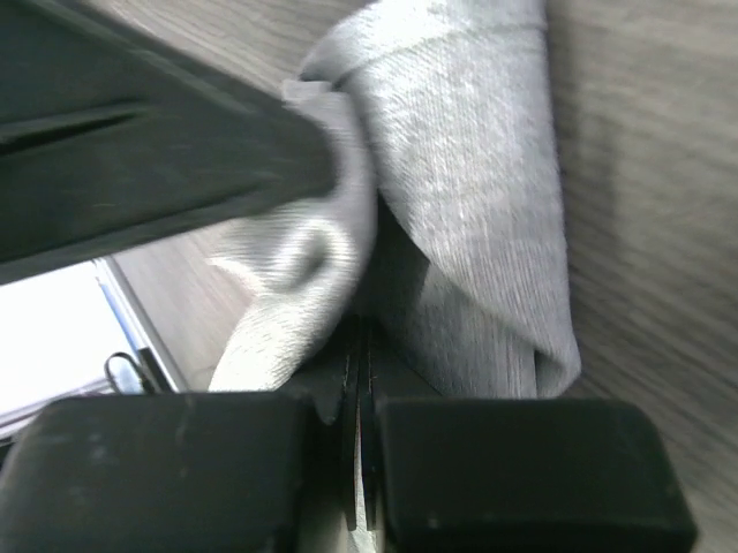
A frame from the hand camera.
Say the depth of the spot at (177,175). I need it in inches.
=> 3.3 inches
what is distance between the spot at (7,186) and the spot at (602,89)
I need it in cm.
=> 11.1 centimetres
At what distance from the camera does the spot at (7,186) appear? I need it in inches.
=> 3.2 inches
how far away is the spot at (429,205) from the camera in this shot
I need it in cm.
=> 9.2 centimetres
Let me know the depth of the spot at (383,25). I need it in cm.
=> 9.3 centimetres
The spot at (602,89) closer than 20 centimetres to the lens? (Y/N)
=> Y
